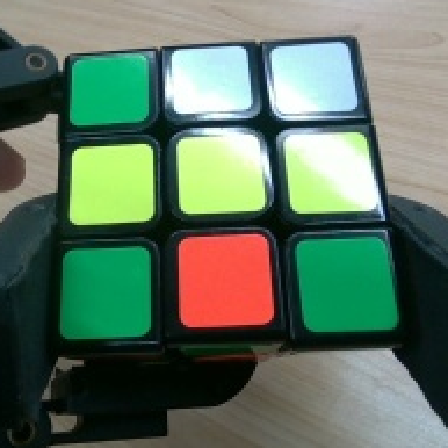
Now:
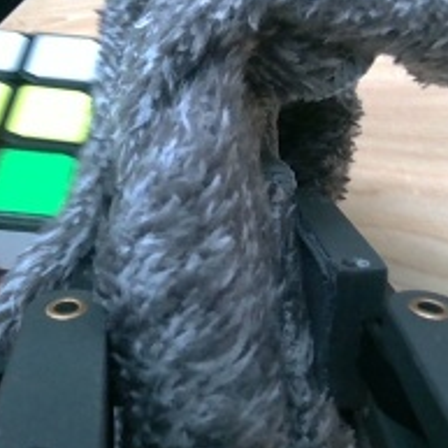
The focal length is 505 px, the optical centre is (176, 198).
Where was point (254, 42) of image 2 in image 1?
out of view
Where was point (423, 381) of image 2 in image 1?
on the gripper
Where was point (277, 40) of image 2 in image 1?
out of view
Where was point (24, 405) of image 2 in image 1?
on the gripper
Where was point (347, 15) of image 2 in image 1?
out of view
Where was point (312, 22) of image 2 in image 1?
out of view
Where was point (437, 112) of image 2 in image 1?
out of view
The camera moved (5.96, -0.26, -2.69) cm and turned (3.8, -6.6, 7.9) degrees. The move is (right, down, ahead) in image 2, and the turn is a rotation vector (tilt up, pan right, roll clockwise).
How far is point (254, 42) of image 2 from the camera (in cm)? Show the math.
Same point in image 1: out of view, so can't triangulate
Depth by eye ≈ 7.3 cm
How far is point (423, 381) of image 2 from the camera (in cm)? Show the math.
Same point in image 1: it moves with the camera, so can't triangulate
Depth by eye ≈ 6.0 cm
